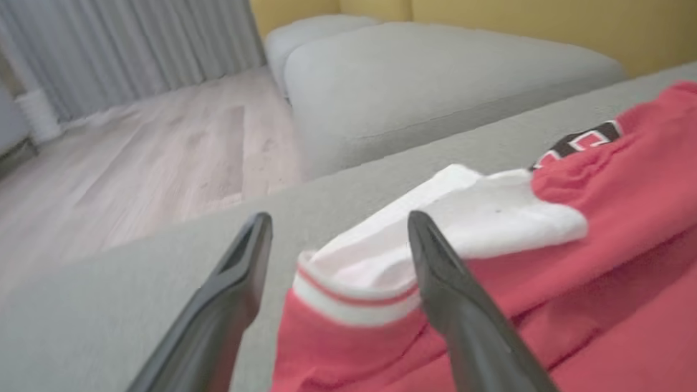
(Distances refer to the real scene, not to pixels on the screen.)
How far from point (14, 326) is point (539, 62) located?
2.549 ft

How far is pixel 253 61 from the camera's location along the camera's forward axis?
333.2 cm

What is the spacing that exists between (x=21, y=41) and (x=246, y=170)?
9.955ft

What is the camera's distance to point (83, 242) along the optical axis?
1122mm

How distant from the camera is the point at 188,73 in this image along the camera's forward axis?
3227mm

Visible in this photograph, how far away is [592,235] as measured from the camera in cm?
16.6

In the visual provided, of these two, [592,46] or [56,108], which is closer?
[592,46]

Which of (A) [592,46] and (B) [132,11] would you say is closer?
(A) [592,46]

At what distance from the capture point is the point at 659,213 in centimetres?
16.0

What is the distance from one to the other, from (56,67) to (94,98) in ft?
1.235

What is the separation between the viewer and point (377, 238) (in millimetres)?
164

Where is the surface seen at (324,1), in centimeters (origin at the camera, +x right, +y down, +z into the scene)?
(-17.0, -138.9, 245.8)

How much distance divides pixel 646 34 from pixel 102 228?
1.561 meters

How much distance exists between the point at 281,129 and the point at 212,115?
747 mm

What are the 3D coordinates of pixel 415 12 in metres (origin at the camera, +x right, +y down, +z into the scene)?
(0.280, -0.777, 1.471)

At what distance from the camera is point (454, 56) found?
2.314ft

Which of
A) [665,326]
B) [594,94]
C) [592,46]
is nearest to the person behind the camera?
[665,326]

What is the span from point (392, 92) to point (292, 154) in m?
0.830

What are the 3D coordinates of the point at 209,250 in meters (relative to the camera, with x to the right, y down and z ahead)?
(-0.119, 0.046, 0.295)

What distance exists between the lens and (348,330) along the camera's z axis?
0.143 m

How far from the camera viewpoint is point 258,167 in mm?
1343

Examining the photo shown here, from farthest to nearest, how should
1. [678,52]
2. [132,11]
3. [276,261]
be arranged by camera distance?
[132,11] > [678,52] > [276,261]
